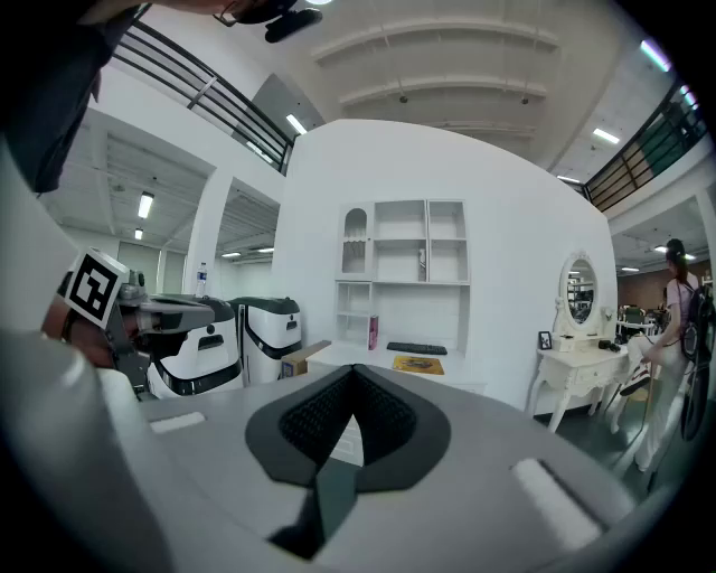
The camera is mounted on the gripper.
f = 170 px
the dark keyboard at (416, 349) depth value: 1.15 m
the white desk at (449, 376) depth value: 0.75 m
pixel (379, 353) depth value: 1.13 m
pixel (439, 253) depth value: 1.31 m
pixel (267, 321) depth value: 1.25 m
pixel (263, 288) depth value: 4.20 m
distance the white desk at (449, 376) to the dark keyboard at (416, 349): 0.40 m
